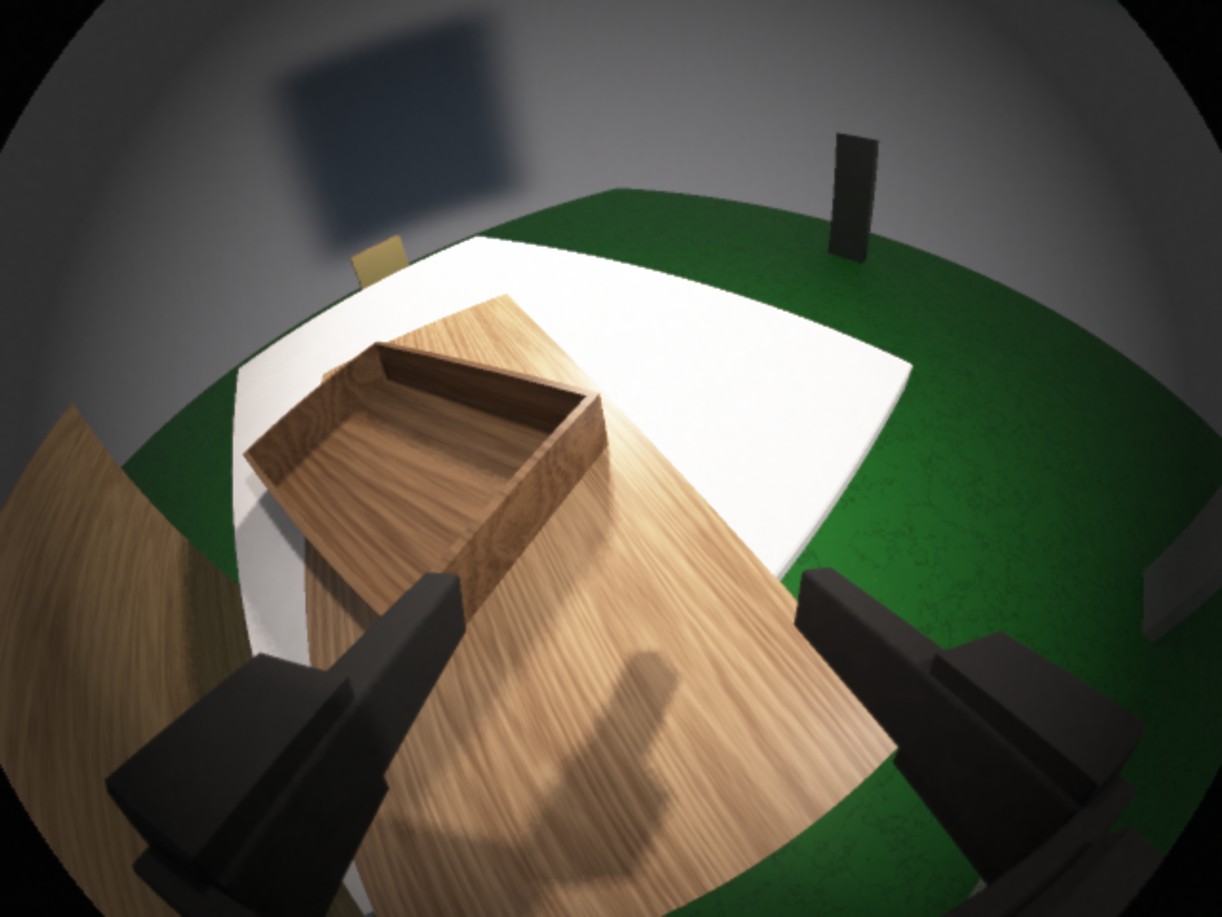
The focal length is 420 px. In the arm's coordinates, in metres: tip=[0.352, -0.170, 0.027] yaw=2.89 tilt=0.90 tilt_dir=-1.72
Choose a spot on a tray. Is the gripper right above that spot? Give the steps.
Tray: at (428, 467)
Where the gripper would land if lowered straight down: (647, 678)
Error right in the picture ≈ -0.148 m
Error up in the picture ≈ 0.150 m
Picture right, in the arm's axes = (cos(yaw), sin(yaw)) = (cos(2.89), sin(2.89)) = (-0.969, 0.249)
Picture up, in the arm's axes = (-sin(yaw), cos(yaw)) = (-0.249, -0.969)
Move = error right × picture right + error up × picture up = -0.148 × (-0.969, 0.249) + 0.150 × (-0.249, -0.969) = (0.106, -0.182) m
New position = tip + move = (0.352, -0.170) + (0.106, -0.182) = (0.458, -0.352) m
Length of the move = √(0.106² + (-0.182)²) = 0.211 m
Lined up (within 0.02 m)? 0.211 ≥ 0.02, so no
